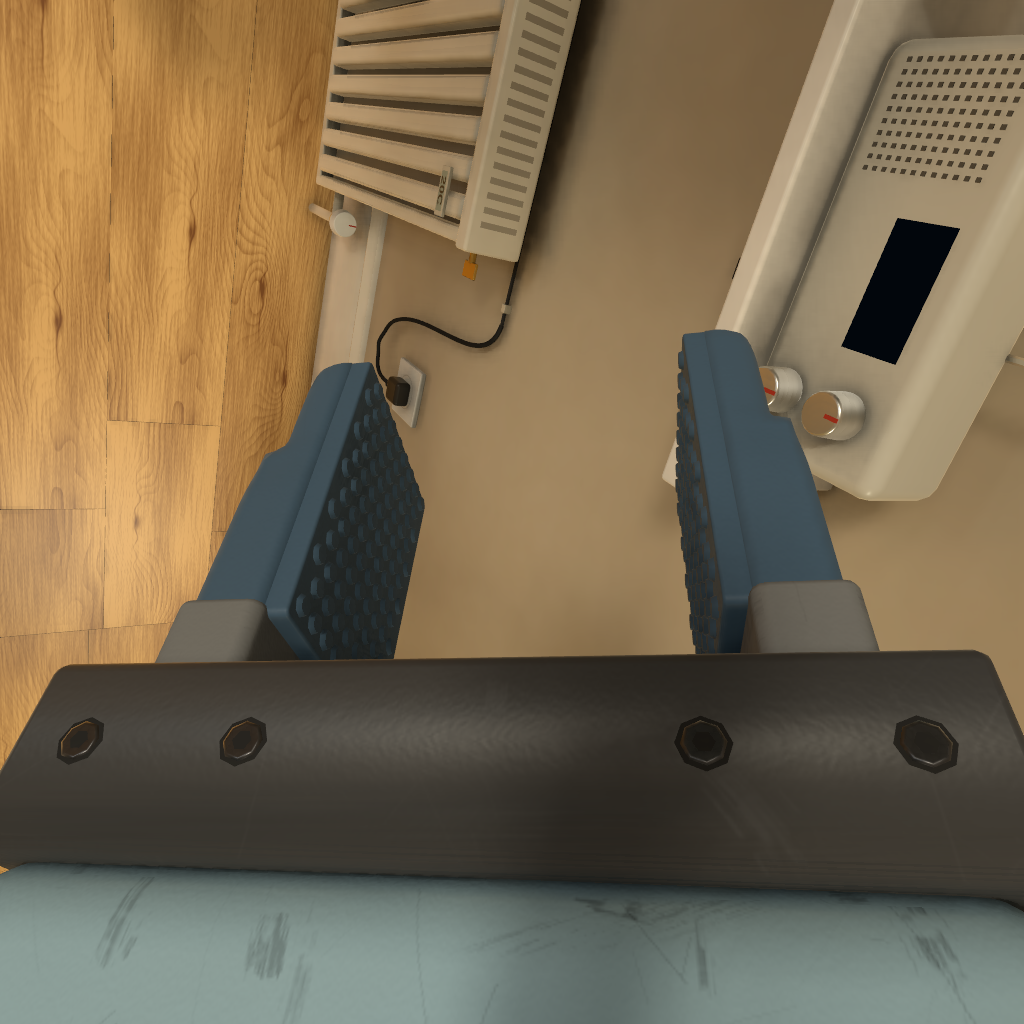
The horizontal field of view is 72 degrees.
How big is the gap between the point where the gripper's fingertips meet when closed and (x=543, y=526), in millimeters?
641

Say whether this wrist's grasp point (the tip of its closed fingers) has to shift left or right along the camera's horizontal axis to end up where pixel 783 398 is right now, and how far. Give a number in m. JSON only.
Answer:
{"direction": "right", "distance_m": 0.134}

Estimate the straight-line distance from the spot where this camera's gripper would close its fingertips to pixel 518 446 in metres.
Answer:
0.68

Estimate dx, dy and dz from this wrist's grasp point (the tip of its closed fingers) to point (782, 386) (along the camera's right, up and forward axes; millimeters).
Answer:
(132, 48, 223)

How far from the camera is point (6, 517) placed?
1.25m

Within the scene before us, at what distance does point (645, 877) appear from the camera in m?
0.06

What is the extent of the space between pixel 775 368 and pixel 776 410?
2.2 cm

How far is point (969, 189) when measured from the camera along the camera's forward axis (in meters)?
0.29

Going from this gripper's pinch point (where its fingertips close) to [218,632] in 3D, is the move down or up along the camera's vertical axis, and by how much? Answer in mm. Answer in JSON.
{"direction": "down", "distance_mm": 30}

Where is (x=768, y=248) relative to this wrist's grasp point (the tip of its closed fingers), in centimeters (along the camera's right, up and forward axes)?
(12.3, 11.6, 21.8)

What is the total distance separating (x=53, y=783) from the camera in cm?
6.8

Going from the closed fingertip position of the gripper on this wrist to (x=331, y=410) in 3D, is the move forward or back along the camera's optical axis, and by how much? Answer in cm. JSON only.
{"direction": "back", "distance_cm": 1.9}

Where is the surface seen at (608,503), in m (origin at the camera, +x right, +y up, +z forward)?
(0.094, 0.008, 0.678)

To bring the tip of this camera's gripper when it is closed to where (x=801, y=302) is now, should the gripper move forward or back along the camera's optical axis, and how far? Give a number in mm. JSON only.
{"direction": "forward", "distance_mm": 232}

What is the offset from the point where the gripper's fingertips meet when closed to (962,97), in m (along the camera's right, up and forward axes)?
(0.187, 0.161, 0.166)

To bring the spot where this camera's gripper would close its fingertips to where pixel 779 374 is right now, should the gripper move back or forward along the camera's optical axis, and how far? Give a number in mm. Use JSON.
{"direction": "forward", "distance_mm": 223}

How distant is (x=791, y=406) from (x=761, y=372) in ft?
0.08

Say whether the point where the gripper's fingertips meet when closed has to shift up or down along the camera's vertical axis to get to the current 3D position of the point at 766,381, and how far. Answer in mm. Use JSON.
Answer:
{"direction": "up", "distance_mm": 51}

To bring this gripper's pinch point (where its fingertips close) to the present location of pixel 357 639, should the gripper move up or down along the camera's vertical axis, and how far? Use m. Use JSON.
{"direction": "down", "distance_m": 0.035}

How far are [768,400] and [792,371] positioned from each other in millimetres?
22
